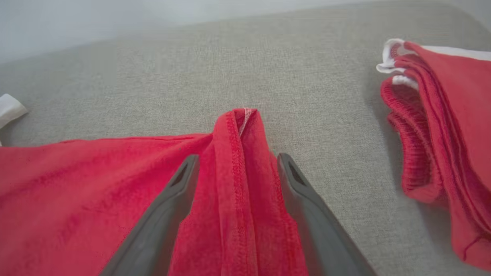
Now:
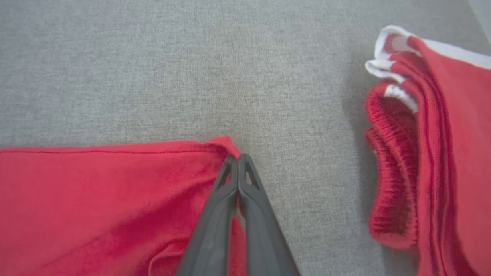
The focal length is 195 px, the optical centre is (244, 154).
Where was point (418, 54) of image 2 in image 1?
[415, 53]
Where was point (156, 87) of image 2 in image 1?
[224, 101]
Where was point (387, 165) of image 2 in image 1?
[407, 134]
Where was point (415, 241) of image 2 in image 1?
[441, 184]
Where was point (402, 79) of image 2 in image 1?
[404, 70]
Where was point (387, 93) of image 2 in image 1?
[394, 81]
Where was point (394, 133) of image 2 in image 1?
[407, 109]
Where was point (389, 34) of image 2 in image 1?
[392, 45]
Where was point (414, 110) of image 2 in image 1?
[417, 88]
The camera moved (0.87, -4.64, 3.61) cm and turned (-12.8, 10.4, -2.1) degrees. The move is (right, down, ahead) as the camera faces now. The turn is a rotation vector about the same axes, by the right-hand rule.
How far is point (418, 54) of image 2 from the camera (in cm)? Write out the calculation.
In image 1: (415, 53)
Lens distortion: too large to triangulate
Estimated depth: about 10.5 cm
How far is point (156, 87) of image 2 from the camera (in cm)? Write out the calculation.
In image 1: (224, 101)
Lens distortion: small
With the camera's turn undone = (224, 101) rotated by (12.8, -10.4, 2.1) degrees = (186, 46)
Disparity in y = 46 - 87 = -41 px
Pixels from centre = 46 - 154 = -108 px
Depth = (focal length * move down - pixels from centre * move ahead) / disparity = (195 * (-4.64) - (-108) * 3.61) / (-41) = (-904.8 - (-389.88)) / (-41) = -514.92 / (-41) = 12.6 cm
